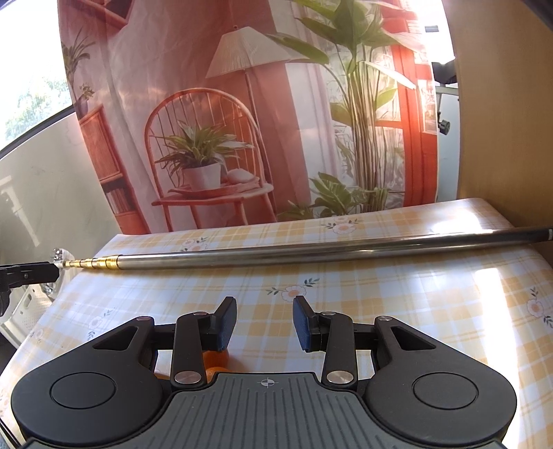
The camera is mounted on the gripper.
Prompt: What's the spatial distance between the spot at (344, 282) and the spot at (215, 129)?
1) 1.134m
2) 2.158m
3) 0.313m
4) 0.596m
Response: 4

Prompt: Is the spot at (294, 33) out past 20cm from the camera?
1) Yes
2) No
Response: 1

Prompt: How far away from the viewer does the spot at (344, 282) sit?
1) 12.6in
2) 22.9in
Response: 1

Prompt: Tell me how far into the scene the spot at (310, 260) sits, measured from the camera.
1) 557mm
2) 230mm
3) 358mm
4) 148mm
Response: 3

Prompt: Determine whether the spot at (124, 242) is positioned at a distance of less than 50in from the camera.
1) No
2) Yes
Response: 2

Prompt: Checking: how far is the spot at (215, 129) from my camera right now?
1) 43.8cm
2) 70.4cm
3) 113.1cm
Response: 2

